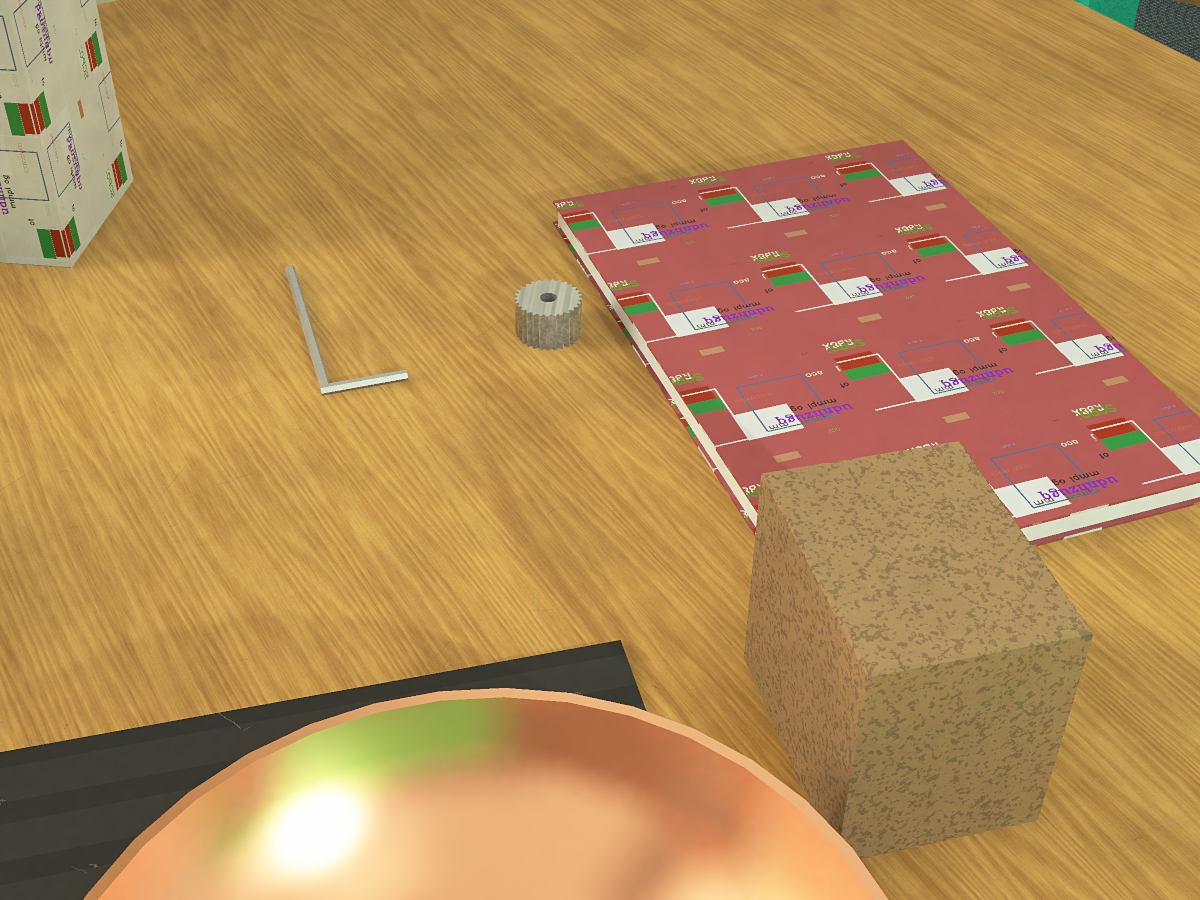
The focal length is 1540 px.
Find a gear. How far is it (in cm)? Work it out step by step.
Position in the image: (548, 314)
Endpoints: (548, 281), (548, 350)
Apparent size = 350 - 281 = 69 px
Physical size ≈ 2.7 cm
Distance = focal length * physical size / apparent size = 1540 * 2.7 / 69 = 60.3 cm
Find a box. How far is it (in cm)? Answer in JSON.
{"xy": [909, 647], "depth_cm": 35.4}
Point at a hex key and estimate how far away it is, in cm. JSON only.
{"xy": [317, 354], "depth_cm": 55.9}
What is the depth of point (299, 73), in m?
0.744
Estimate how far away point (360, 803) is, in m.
0.371
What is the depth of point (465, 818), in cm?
37.6
